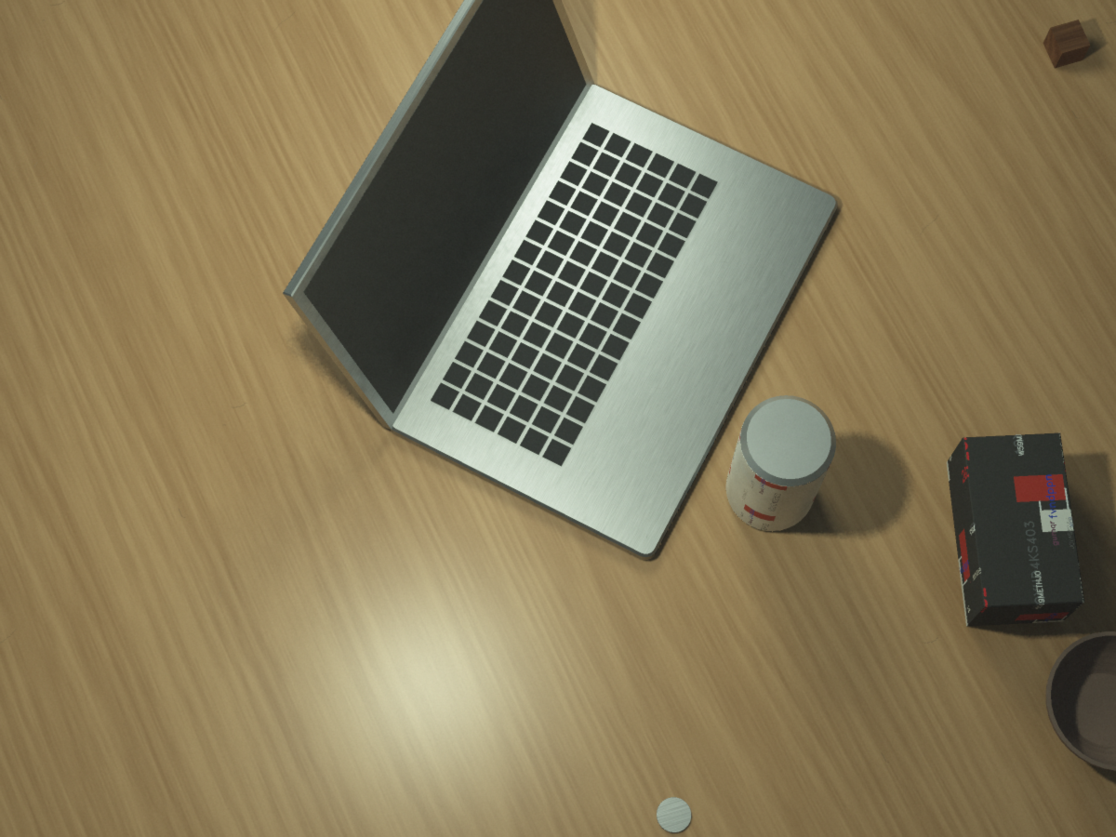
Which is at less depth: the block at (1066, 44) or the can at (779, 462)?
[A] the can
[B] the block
[A]
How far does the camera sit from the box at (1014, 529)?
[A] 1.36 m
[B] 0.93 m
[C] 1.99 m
[A]
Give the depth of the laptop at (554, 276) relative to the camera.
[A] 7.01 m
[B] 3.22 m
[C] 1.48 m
[C]
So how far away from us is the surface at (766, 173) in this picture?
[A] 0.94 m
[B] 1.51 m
[B]
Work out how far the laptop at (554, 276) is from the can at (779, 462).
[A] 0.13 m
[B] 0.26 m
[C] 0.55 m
[B]
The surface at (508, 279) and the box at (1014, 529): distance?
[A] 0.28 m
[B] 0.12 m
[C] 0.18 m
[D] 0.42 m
[D]
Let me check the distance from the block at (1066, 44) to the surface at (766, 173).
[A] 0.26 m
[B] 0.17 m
[A]
